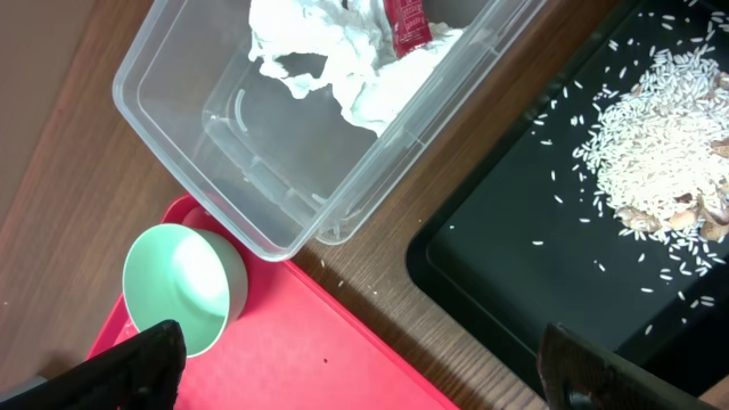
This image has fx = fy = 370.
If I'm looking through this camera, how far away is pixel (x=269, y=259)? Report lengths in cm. I'd say 22.6 cm.
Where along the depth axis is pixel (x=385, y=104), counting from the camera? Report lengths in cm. 28.7 cm from the camera.
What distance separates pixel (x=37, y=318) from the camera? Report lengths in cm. Roughly 45.9 cm.
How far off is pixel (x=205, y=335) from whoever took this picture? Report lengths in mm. It's 337 mm away.
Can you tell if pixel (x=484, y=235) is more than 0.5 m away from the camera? no
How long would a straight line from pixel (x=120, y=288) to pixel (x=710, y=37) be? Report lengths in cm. Just about 56.0 cm.
